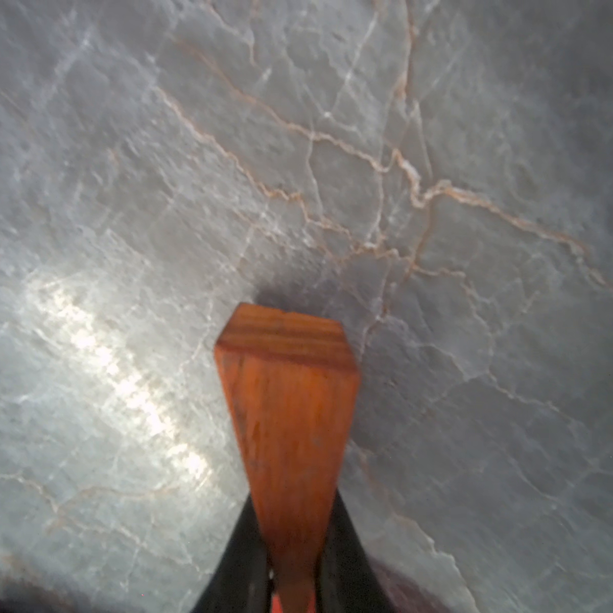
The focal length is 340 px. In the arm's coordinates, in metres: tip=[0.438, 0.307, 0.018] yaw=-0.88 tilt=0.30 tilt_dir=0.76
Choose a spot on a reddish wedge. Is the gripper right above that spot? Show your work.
Reddish wedge: pixel (287, 414)
Where the gripper would land: (289, 496)
Error right in the image ~ -0.001 m
Error up in the image ~ 0.037 m
Image right, in the arm's axes = (cos(yaw), sin(yaw)) = (cos(-0.88), sin(-0.88)) = (0.637, -0.771)
Image up, in the arm's axes = (-sin(yaw), cos(yaw)) = (0.771, 0.637)
Move = error right * image right + error up * image up = -0.001 * (0.637, -0.771) + 0.037 * (0.771, 0.637) = (0.028, 0.024) m
Target = tip + move = (0.438, 0.307) + (0.028, 0.024) = (0.466, 0.331) m
Distance to move = sqrt(0.028**2 + 0.024**2) = 0.037 m
Lined up (within 0.02 m)? 0.037 >= 0.02, so no
